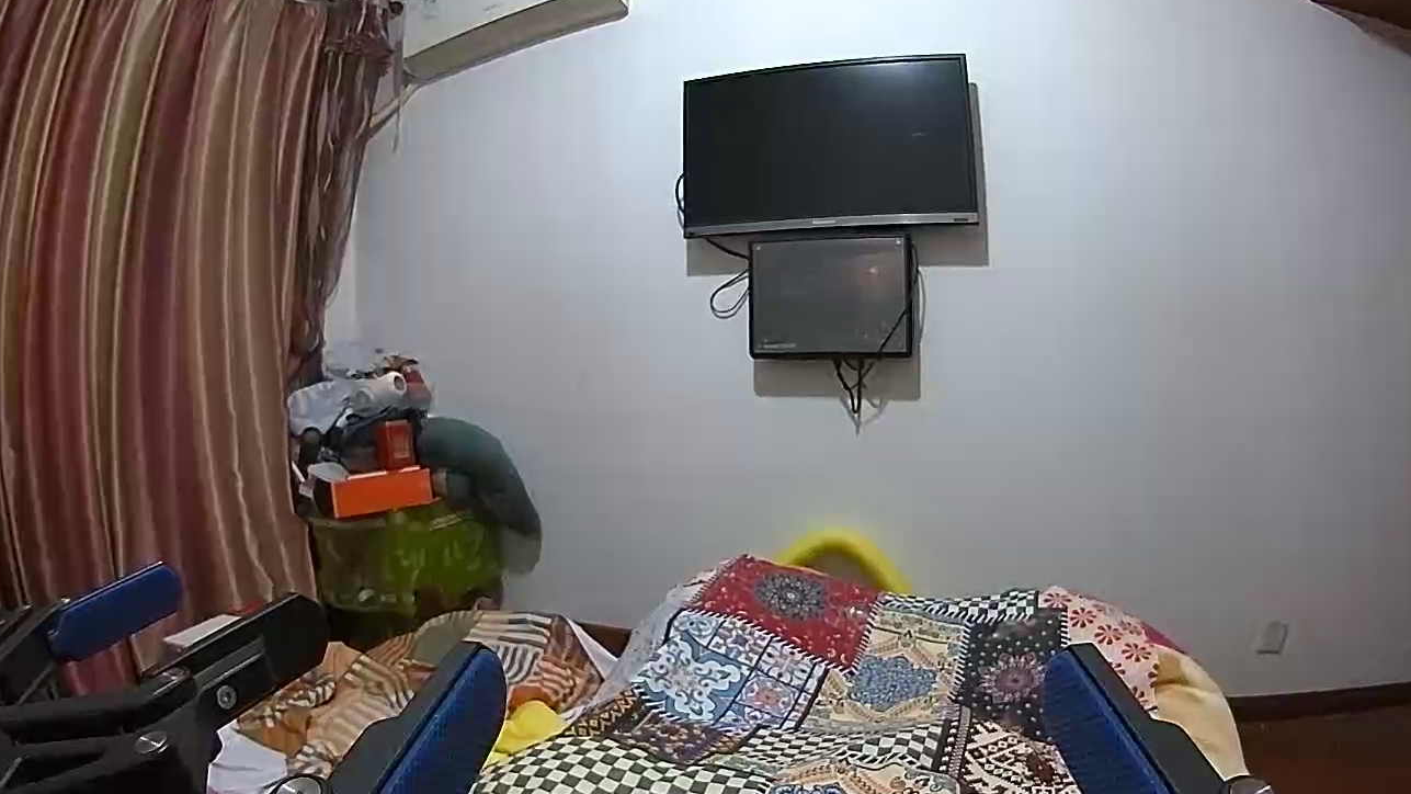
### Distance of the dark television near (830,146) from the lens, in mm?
About 1492 mm.

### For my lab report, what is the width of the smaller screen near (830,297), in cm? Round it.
About 41 cm.

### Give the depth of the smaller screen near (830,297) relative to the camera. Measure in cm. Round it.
About 155 cm.

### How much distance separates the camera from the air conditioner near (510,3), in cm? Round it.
About 160 cm.

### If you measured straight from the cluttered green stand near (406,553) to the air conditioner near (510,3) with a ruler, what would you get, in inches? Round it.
About 65 in.

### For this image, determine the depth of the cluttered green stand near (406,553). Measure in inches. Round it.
About 62 in.

